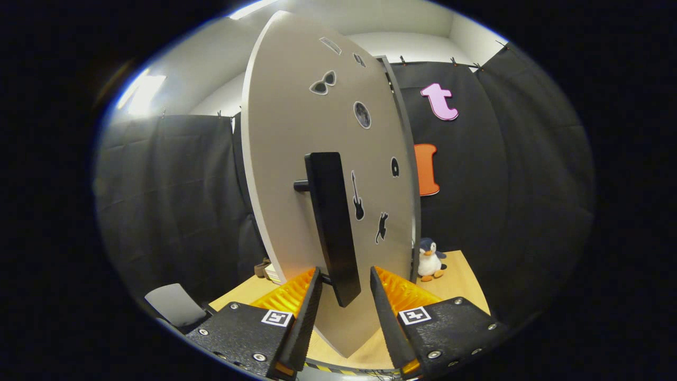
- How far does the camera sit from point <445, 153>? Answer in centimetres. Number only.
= 70.2
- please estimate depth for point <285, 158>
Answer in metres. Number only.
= 0.127
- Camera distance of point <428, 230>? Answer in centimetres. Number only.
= 80.4
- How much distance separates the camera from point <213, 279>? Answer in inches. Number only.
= 33.1
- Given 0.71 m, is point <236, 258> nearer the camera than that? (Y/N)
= N.
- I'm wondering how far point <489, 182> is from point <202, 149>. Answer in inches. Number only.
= 70.5
